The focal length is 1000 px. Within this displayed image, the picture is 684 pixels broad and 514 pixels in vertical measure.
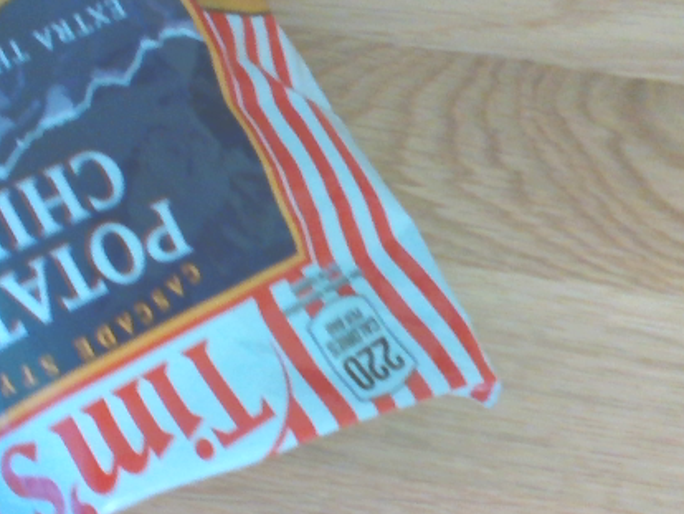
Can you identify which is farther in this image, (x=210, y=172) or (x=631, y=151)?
(x=631, y=151)

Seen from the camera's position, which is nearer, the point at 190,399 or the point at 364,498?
the point at 190,399

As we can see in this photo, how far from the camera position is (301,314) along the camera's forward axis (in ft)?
0.593

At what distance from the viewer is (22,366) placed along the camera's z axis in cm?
17.2

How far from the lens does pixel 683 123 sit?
24.1cm

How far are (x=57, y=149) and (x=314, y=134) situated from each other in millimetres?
49

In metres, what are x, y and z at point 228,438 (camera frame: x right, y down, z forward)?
(-0.020, 0.032, 0.175)

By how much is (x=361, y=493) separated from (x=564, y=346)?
5.8 centimetres

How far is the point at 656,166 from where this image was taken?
0.786 feet

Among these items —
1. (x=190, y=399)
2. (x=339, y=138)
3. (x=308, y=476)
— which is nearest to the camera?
(x=190, y=399)

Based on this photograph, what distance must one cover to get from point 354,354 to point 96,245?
50 mm

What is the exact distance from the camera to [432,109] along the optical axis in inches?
9.32

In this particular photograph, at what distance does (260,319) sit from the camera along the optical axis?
179 millimetres

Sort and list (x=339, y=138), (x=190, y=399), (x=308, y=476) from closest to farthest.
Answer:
(x=190, y=399) < (x=339, y=138) < (x=308, y=476)

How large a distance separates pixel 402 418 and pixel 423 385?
47mm

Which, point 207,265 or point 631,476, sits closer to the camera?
point 207,265

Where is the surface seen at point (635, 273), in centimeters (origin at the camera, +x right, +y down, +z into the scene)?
(6.7, 0.4, 23.6)

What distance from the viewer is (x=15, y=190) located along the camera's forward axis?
0.584 feet

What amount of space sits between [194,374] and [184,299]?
13 millimetres

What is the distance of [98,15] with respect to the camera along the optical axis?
185 mm

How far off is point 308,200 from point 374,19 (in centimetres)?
7.0

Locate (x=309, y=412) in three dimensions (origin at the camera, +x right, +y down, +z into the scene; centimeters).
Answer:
(-0.6, 2.8, 17.8)

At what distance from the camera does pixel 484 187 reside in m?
0.236
